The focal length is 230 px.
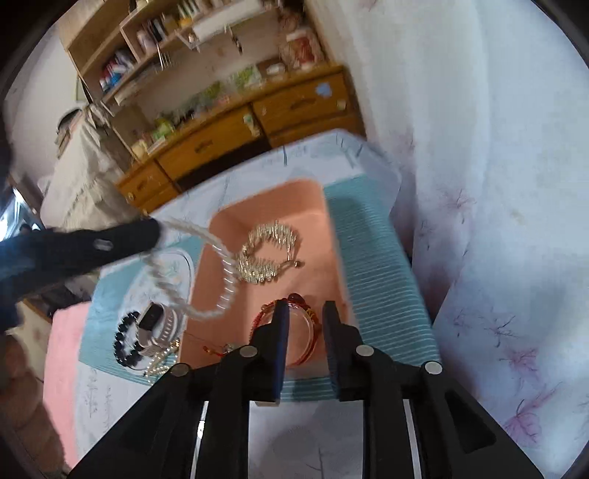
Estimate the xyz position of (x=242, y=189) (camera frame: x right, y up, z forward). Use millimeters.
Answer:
(-97, 99, 333)

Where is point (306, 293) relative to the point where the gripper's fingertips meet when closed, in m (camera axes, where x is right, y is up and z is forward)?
(0.001, 0.004, 0.057)

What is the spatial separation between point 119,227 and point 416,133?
377 millimetres

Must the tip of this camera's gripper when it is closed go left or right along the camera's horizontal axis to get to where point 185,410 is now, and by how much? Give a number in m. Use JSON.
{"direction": "left", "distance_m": 0.038}

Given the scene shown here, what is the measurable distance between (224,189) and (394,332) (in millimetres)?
338

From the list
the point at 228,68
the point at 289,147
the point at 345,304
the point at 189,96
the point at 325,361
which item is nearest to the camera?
the point at 345,304

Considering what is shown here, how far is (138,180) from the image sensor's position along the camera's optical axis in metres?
0.838

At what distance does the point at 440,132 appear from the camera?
0.245 m

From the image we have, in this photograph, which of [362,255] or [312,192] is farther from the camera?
[312,192]

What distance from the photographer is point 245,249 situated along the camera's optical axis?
0.230 meters

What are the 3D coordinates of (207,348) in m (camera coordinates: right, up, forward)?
(-0.080, -0.078, 0.163)

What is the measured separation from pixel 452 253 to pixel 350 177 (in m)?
0.312

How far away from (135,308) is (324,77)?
81.0 cm

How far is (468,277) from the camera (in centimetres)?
23.2

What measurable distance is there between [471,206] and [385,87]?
29.0 centimetres

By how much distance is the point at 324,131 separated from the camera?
2.448ft

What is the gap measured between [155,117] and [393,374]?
1675mm

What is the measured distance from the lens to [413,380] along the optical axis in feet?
0.217

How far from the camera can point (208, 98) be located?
1.029 metres

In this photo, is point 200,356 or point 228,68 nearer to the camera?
point 200,356

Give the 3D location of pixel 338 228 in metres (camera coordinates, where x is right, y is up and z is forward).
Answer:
(0.034, 0.024, 0.217)

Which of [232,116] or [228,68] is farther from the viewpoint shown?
[228,68]

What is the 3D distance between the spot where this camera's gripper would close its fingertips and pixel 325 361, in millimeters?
47

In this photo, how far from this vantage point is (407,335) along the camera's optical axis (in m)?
0.138

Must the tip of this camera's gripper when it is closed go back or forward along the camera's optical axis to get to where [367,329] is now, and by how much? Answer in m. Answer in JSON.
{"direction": "forward", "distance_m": 0.022}

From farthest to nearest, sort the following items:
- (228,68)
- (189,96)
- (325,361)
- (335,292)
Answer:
(189,96) → (228,68) → (335,292) → (325,361)

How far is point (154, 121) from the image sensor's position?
3.351ft
